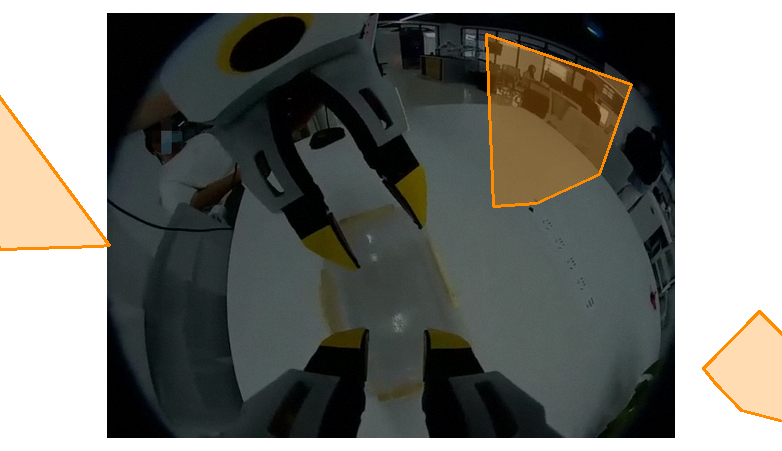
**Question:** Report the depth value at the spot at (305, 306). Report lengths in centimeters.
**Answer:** 22.5

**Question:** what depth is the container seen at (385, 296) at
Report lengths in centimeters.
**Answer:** 22.4

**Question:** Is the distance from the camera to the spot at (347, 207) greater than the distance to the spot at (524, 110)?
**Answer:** no

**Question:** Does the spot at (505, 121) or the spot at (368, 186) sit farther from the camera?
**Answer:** spot at (505, 121)

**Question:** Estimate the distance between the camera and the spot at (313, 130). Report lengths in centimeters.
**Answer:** 161.8

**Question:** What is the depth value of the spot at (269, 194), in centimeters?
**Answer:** 8.4

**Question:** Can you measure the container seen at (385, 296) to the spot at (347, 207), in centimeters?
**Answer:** 16.2

